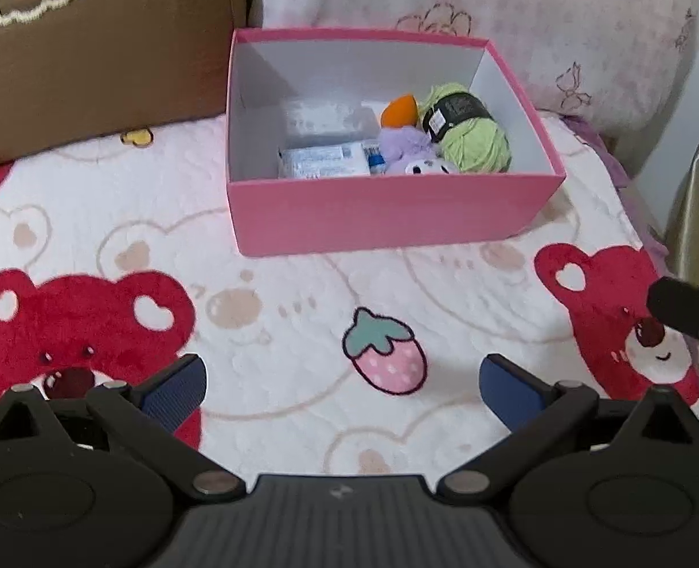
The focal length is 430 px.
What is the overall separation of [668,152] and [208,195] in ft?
3.18

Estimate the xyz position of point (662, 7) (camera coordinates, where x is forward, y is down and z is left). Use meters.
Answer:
(0.365, -0.362, -0.428)

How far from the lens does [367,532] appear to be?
0.172 feet

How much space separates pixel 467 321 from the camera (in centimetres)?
37.7

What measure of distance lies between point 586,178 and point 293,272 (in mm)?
378

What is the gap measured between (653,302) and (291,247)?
29.3 centimetres

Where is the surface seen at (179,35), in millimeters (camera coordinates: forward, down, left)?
(338, -237, 163)

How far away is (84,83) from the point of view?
1.115 ft

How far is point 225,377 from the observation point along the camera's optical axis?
33.1 centimetres

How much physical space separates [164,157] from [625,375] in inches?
20.78

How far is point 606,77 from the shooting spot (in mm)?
458

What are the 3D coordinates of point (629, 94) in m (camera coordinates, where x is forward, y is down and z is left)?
(0.477, -0.267, -0.409)

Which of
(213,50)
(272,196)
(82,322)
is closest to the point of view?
(272,196)

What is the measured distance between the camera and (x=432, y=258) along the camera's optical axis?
40.2cm

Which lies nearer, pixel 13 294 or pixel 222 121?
pixel 13 294

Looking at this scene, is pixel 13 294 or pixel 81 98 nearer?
pixel 13 294

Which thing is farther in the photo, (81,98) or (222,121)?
(222,121)

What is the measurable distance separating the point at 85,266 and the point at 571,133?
595 millimetres

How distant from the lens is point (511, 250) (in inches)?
16.45

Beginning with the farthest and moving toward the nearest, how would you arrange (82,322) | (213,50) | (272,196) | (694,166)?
1. (694,166)
2. (213,50)
3. (82,322)
4. (272,196)

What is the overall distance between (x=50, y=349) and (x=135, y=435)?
0.33 metres

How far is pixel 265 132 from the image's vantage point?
0.44 m

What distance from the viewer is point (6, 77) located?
295 mm
